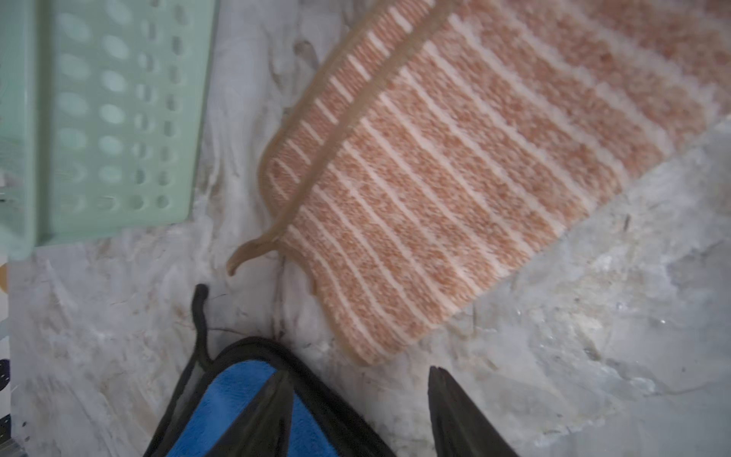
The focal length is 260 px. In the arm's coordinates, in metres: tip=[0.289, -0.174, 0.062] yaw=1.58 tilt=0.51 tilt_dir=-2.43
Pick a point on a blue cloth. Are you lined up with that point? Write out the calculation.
Blue cloth: at (237, 395)
Going straight down, the gripper lands at: (394, 319)
Offset right in the image ≈ -0.099 m
Offset up in the image ≈ -0.053 m
Image right, in the arm's axes = (cos(yaw), sin(yaw)) = (cos(1.58), sin(1.58)) = (-0.009, 1.000)
Image up, in the arm's axes = (-sin(yaw), cos(yaw)) = (-1.000, -0.009)
Move = offset right · image right + offset up · image up = -0.099 · (-0.009, 1.000) + (-0.053) · (-1.000, -0.009) = (0.054, -0.099) m
New position = tip + move = (0.289, -0.174) + (0.054, -0.099) = (0.343, -0.273) m
Distance to move = √(0.054² + (-0.099)²) = 0.113 m
Lined up (within 0.02 m)? 0.113 ≥ 0.02, so no
